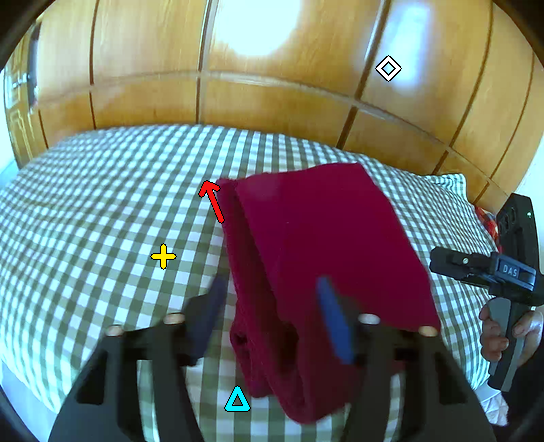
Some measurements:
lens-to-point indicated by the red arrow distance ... 30 cm
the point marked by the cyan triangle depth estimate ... 12 cm
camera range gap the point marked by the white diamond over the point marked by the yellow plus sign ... 14 cm
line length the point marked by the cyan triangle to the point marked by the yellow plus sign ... 16 cm
